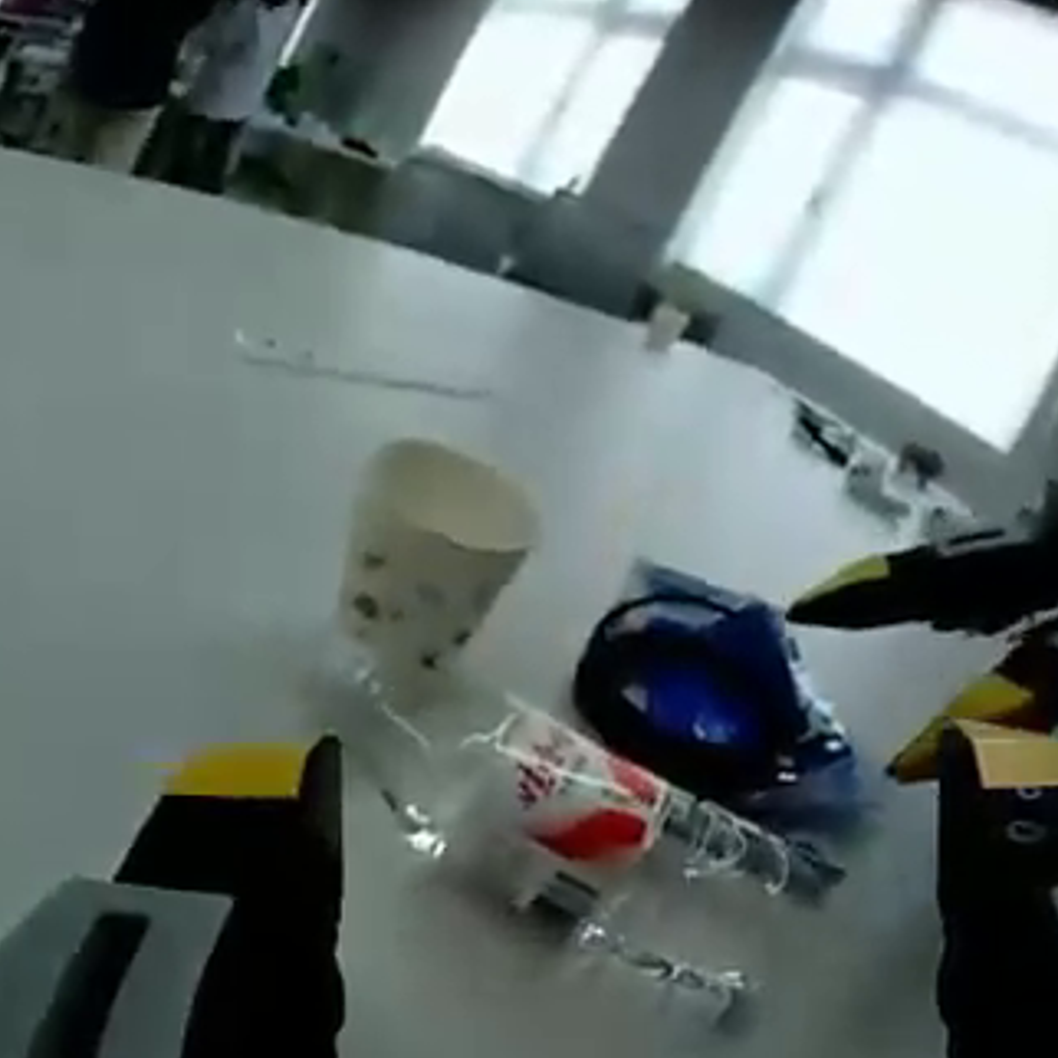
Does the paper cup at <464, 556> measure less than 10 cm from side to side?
Yes.

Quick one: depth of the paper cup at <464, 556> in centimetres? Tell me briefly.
The paper cup at <464, 556> has a depth from the camera of 22.4 cm.

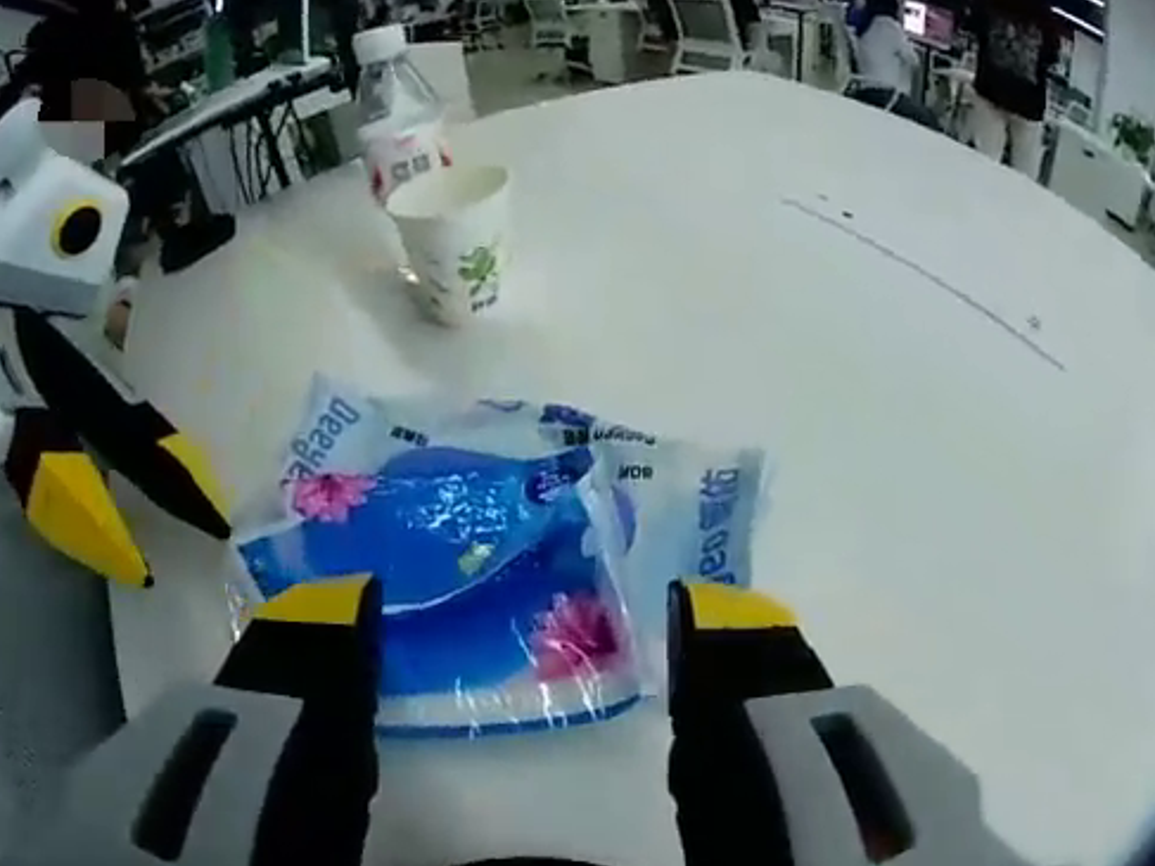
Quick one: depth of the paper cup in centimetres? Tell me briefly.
The paper cup has a depth from the camera of 26.1 cm.

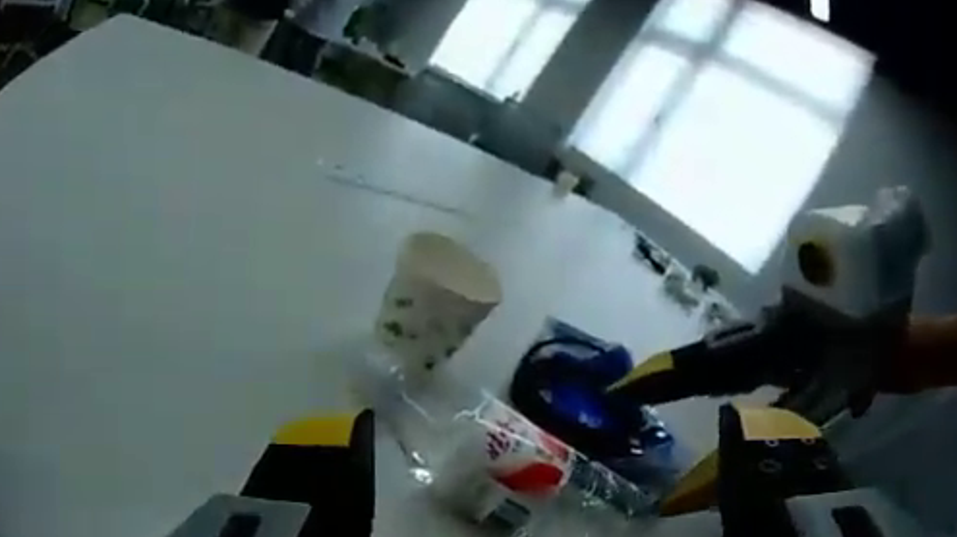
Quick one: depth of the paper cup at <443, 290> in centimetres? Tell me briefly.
The paper cup at <443, 290> has a depth from the camera of 21.2 cm.

